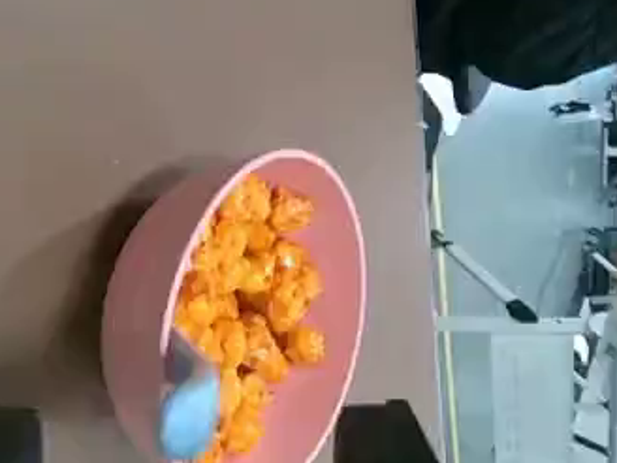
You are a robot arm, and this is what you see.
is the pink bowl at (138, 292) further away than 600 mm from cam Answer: no
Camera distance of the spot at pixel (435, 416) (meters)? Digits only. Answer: 0.643
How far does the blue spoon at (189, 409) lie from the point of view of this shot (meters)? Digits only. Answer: 0.160
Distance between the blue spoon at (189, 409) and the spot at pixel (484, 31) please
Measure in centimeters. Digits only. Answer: 73.3
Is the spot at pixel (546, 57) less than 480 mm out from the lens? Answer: no
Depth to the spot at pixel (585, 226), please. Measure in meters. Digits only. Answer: 5.814
